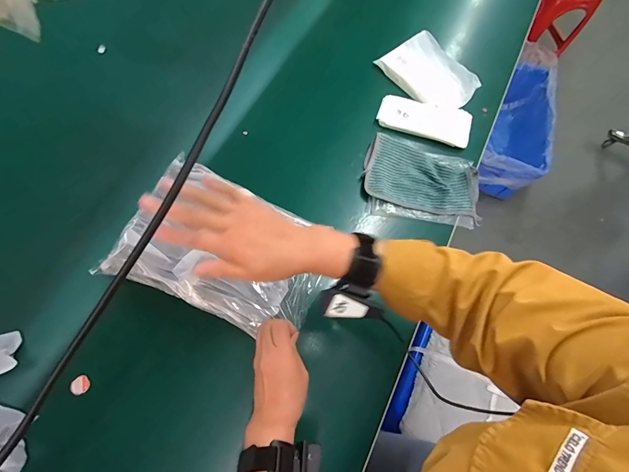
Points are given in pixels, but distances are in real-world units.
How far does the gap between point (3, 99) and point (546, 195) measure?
6.635 feet

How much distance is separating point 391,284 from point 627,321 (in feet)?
0.60

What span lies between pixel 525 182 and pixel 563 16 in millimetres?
926

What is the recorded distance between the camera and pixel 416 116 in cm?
66.6

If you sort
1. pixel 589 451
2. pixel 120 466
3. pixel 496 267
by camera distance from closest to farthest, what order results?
pixel 589 451, pixel 496 267, pixel 120 466

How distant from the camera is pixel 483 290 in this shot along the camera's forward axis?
32.5cm

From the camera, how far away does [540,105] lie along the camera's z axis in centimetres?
155.8

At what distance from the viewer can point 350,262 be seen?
351 mm

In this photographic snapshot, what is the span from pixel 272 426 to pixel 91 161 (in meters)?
0.58

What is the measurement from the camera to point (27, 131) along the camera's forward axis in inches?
22.27

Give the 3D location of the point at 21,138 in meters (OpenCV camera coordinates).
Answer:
(-0.500, -0.166, 0.559)

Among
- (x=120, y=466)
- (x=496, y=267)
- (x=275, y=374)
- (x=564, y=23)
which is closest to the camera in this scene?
(x=496, y=267)

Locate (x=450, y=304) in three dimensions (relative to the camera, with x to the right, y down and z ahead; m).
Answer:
(0.142, 0.072, 0.344)

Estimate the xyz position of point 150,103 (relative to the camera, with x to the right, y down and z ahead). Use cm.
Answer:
(-37.1, -29.8, 74.0)

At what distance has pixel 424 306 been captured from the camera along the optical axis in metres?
0.36

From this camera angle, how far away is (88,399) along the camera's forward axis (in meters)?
0.59

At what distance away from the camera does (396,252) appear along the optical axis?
0.36 meters

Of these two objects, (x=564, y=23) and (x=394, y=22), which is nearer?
(x=394, y=22)

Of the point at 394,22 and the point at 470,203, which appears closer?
the point at 470,203

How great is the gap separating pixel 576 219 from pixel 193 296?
74.02 inches

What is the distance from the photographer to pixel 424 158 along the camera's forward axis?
2.116 ft

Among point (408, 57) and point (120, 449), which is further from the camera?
point (408, 57)

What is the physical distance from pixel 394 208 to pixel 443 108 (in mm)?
243
